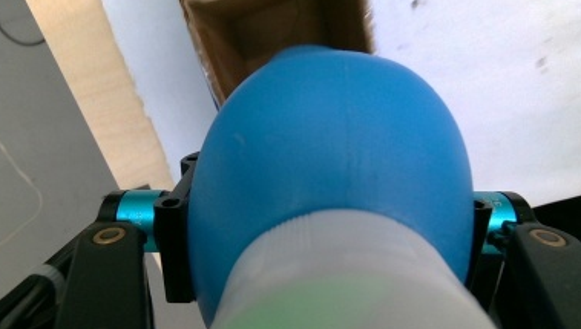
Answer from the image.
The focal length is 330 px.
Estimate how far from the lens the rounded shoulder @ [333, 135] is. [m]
That's 0.08 m.
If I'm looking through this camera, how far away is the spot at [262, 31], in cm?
I'd say 34 cm.
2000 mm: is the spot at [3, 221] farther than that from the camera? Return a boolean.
False
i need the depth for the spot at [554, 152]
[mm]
The camera is 379 mm from the spot at [554, 152].
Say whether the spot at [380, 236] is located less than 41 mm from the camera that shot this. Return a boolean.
False
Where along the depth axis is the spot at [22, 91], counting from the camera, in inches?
Close to 44 in.
